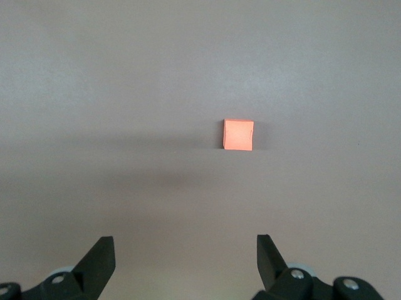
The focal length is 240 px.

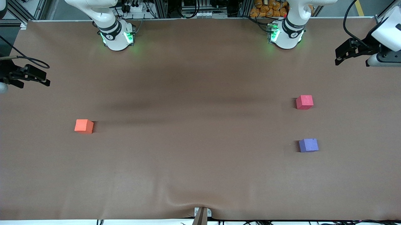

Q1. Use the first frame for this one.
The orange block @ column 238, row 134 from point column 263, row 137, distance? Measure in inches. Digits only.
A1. 3.1

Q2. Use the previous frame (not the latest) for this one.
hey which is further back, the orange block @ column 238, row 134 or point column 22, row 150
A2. point column 22, row 150

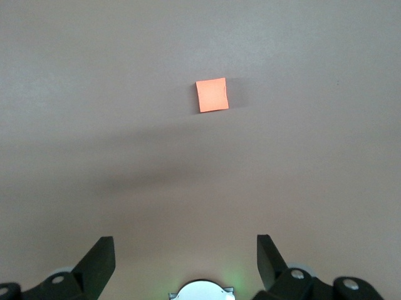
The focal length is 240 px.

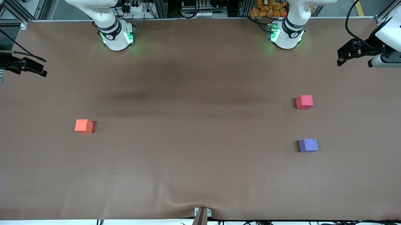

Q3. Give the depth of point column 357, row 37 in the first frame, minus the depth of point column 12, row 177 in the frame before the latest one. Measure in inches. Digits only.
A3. -3.6

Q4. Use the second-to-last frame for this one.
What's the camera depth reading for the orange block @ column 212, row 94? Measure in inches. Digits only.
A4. 20.2

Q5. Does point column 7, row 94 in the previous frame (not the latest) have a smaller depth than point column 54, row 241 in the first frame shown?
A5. Yes.

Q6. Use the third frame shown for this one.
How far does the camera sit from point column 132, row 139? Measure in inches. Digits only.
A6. 22.8

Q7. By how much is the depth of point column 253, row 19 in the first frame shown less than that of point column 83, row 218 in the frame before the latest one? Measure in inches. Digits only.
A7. 4.5

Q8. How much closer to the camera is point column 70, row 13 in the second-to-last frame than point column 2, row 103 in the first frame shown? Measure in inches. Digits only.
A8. 3.6

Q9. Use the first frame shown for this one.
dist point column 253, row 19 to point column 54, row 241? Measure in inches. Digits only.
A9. 29.8

